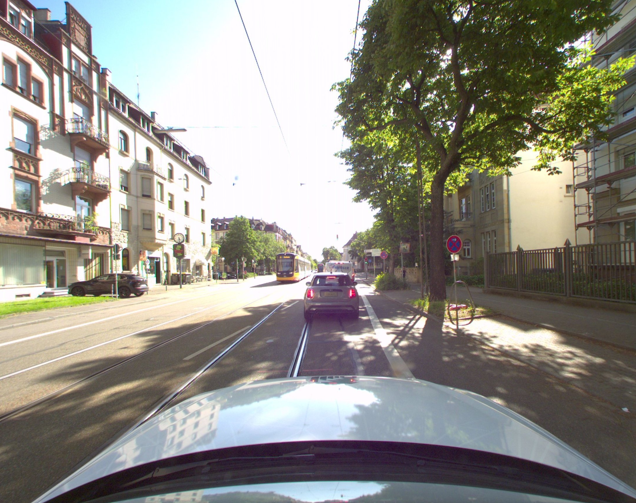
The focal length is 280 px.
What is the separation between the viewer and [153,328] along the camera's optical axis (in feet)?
26.2

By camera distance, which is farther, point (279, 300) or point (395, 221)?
point (395, 221)

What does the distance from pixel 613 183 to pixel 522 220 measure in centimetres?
858

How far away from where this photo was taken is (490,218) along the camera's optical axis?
2398 centimetres

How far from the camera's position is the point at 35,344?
21.8 ft

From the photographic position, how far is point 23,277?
680 inches

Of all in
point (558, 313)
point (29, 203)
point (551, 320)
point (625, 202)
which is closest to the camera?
point (551, 320)

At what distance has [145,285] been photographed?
19327 millimetres

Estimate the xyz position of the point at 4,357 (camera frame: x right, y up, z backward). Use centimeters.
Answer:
(-606, -205, -567)

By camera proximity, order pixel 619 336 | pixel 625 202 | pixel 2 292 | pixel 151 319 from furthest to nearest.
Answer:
pixel 2 292
pixel 625 202
pixel 151 319
pixel 619 336

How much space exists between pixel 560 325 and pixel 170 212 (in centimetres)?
3618

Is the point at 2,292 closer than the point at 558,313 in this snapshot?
No

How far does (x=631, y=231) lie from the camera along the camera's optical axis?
533 inches

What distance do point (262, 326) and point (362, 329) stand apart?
9.04 ft

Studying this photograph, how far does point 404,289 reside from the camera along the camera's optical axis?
18927 mm

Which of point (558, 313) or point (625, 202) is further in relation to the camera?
point (625, 202)

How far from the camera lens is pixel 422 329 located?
7.17 meters

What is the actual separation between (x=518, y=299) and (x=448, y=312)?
4.54 meters

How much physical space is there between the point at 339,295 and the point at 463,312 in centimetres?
408

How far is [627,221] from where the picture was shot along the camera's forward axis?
44.7ft

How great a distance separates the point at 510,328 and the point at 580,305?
4290 millimetres

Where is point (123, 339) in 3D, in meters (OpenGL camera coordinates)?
(-4.50, -2.03, -6.69)

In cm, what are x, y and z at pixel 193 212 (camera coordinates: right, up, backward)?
(-1688, 507, -3983)
